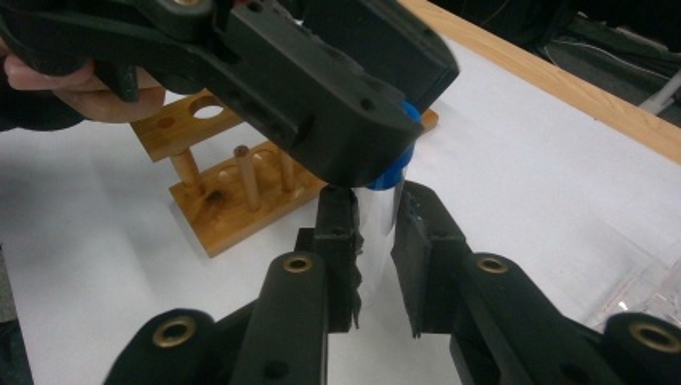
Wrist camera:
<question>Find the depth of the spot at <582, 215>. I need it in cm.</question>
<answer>28.6</answer>
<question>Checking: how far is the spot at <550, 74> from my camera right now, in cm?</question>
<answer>44.6</answer>
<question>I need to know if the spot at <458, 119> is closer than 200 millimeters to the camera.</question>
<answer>Nope.</answer>
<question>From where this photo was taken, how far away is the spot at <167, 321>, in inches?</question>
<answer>2.3</answer>
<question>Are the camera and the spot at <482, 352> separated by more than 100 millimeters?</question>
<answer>Nope.</answer>
